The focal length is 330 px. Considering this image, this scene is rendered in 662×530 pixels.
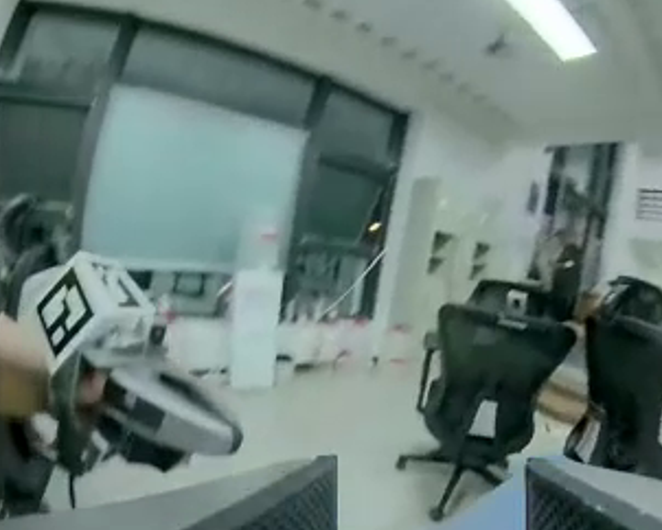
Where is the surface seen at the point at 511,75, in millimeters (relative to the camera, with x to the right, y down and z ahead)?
(1534, -1816, 2557)

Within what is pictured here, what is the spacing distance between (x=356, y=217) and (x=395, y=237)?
470 millimetres

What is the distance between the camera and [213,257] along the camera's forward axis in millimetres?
2941

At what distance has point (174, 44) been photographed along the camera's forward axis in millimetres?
2628

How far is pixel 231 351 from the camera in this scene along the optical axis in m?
2.393

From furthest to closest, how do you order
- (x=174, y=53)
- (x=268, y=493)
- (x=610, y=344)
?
(x=174, y=53) > (x=610, y=344) > (x=268, y=493)

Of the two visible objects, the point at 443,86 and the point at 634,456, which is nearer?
the point at 634,456

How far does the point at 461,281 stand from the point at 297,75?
252.3 cm

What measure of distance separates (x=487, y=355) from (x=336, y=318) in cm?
208.1

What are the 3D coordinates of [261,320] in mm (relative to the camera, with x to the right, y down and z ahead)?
(-503, 391, 2426)

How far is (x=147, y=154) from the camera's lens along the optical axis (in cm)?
267.7

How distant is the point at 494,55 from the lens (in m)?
1.828

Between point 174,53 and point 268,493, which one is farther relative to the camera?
point 174,53

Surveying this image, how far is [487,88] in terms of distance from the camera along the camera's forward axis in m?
2.917

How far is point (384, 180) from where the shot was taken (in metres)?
3.461

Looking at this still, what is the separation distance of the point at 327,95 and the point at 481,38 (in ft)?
4.817

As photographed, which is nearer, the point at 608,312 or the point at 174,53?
the point at 608,312

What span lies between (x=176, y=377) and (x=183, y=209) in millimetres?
2836

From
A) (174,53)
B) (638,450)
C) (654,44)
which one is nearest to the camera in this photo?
(638,450)

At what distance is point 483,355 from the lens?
1.115 meters

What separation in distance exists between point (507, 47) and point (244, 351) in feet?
8.922

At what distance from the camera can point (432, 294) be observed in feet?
9.529

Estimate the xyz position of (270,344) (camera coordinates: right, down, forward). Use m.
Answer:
(-0.458, 0.577, 2.463)
